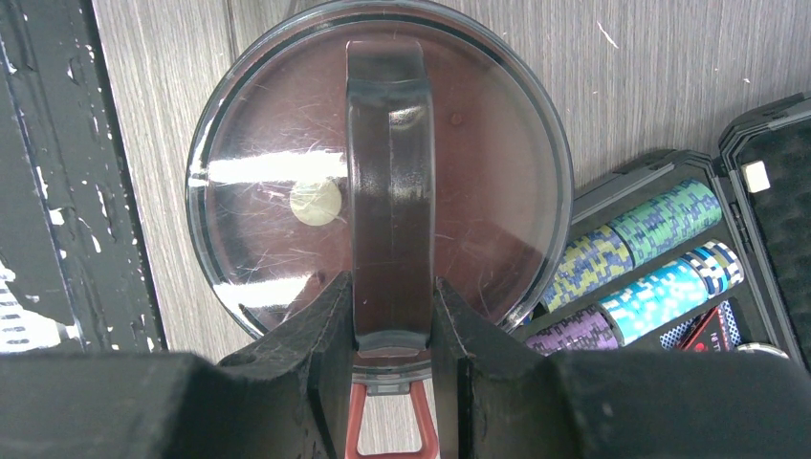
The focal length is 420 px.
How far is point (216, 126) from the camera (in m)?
0.142
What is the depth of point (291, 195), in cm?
15.4
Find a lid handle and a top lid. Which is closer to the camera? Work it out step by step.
Lid handle: at (389, 105), depth: about 11.0 cm
Top lid: at (274, 224), depth: about 15.5 cm
Compare the depths: 11.0 < 15.5
Answer: lid handle
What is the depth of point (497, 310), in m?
0.162
